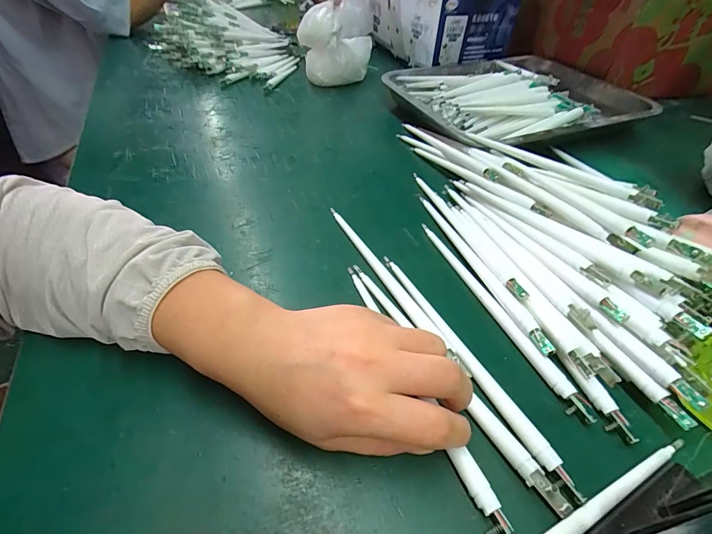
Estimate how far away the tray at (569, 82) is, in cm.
53.4
